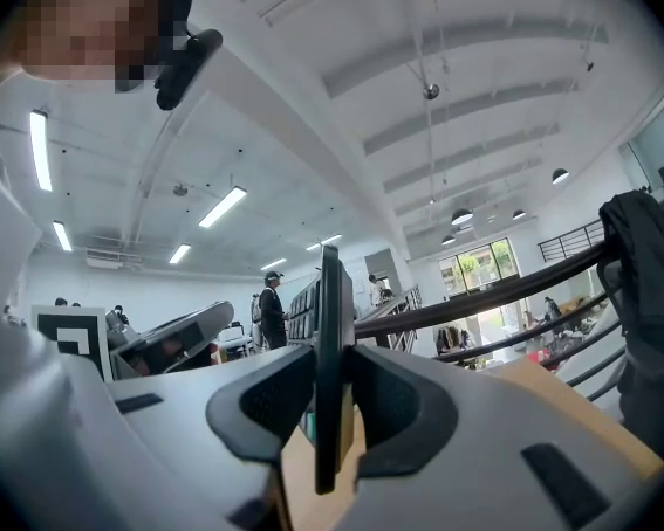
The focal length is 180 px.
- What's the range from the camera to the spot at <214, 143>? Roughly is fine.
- The camera is 2.0 m from the spot at <214, 143>.
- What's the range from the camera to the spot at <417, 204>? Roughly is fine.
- The camera is 5.1 m from the spot at <417, 204>.
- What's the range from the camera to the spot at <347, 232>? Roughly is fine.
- The camera is 6.1 m from the spot at <347, 232>.
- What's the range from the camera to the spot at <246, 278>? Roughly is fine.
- The camera is 6.2 m from the spot at <246, 278>.
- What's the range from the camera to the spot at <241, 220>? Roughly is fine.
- The camera is 4.3 m from the spot at <241, 220>.
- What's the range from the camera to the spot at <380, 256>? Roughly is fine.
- The camera is 5.6 m from the spot at <380, 256>.
